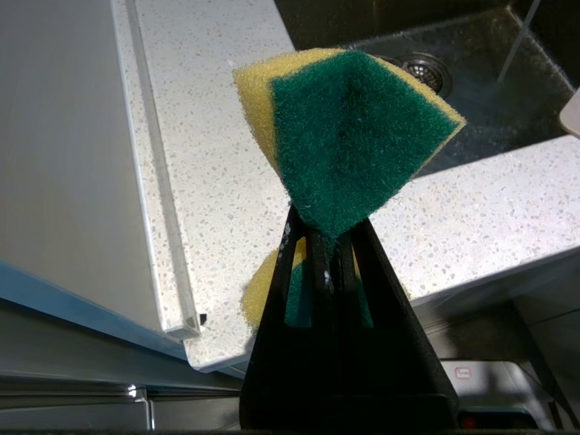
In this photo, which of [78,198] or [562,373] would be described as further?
[562,373]

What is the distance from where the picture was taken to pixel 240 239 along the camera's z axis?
331mm

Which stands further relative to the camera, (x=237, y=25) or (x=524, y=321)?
(x=524, y=321)

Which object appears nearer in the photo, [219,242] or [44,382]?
[44,382]

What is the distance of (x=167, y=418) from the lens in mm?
368

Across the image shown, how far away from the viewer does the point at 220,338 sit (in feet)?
0.976

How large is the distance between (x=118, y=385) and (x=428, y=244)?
0.261 metres

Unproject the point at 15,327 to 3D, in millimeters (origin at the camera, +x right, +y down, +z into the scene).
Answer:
(-116, 46, 164)

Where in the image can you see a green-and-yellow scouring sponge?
[347,136]

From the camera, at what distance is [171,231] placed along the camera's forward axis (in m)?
0.305

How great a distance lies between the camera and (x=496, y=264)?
313 millimetres

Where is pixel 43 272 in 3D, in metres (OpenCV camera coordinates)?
(-0.089, 0.020, 0.140)

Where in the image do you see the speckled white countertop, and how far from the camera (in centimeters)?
(217, 182), 35.5 centimeters

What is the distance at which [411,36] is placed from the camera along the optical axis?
0.691m

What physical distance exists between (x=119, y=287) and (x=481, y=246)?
0.895 ft

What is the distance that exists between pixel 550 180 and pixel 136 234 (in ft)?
1.132

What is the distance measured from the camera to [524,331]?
1027 mm

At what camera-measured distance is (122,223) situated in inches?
9.54

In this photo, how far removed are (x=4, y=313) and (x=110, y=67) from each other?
0.769ft
